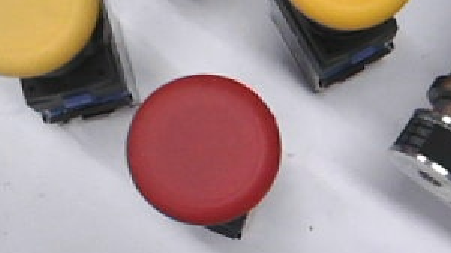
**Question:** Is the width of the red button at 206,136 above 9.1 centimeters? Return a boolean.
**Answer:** False

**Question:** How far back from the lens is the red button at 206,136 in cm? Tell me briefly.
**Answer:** Depth: 18.3 centimeters.

